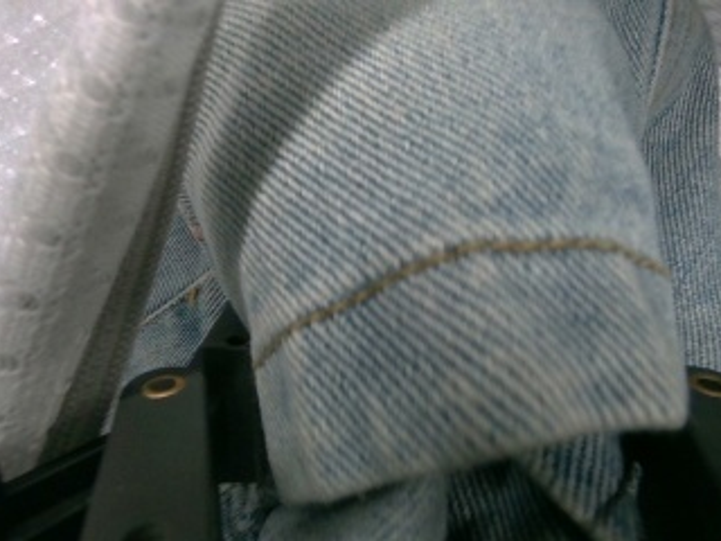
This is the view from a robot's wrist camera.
Question: I'd like to know the distance between the folded denim located at (442,226) and the spot at (179,510). Answer in mm. Leave out the unit.
Answer: 39

Question: If I'm looking through this camera, how far away is the spot at (210,116)? Answer in mm. Leave out the unit.
Answer: 62

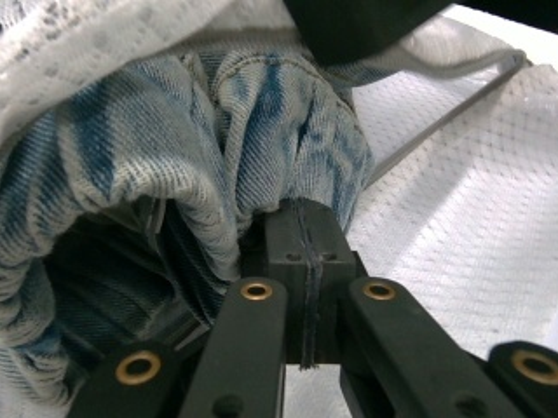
Question: I'd like to know the distance between the bunched denim located at (149,175) and the spot at (274,328). Answer in mm. Leave out the unit.
Answer: 34

Question: If I'm looking through this camera, how far away is the bunched denim located at (149,175)? Answer in mm. Leave out the unit.
Answer: 64

